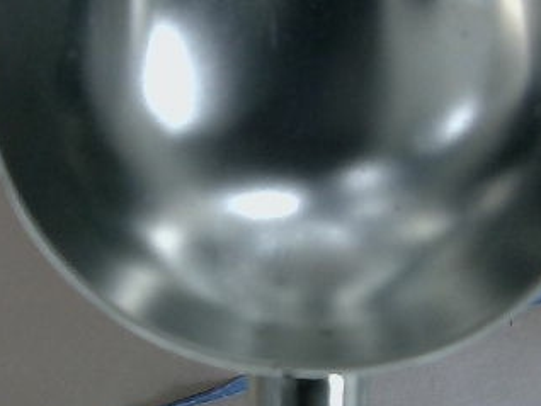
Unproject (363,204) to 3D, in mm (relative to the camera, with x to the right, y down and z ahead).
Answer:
(13, 0, 108)

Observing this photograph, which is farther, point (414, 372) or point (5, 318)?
point (414, 372)

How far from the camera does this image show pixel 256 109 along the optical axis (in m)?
0.11

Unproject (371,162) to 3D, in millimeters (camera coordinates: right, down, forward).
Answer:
(14, -6, 109)

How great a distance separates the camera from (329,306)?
102 millimetres

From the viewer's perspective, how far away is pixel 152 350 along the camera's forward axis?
0.41m

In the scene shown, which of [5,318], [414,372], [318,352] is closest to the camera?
[318,352]

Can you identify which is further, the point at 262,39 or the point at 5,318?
the point at 5,318

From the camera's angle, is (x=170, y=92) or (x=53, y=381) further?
(x=53, y=381)

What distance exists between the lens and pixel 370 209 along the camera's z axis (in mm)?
108

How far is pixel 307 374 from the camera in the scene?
0.09 meters

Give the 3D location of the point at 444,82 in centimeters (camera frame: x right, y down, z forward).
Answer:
(2.4, -1.7, 11.0)

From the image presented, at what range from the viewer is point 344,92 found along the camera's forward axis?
4.30 inches

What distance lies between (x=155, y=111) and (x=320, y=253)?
0.098 ft

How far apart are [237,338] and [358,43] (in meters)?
0.04

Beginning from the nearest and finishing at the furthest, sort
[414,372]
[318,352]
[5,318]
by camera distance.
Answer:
[318,352] → [5,318] → [414,372]

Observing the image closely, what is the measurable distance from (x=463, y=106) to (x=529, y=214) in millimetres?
18

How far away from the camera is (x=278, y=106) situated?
4.28 inches

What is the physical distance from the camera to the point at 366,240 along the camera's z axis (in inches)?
4.19

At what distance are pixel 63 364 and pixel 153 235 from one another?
327 mm

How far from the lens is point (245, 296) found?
0.10 metres

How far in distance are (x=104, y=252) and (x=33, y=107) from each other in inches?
0.93

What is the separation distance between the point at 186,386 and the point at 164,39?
1.118 feet
